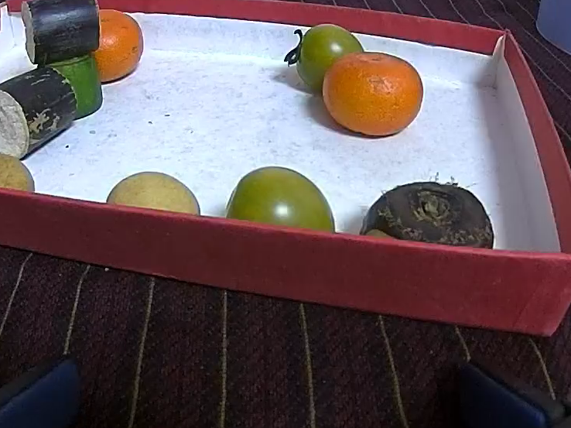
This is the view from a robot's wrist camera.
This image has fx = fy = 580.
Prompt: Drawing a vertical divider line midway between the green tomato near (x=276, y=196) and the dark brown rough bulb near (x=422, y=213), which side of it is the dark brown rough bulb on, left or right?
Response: right

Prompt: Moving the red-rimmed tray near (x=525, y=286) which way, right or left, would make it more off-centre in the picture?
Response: right

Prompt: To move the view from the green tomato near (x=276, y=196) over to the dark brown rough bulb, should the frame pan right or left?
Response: right

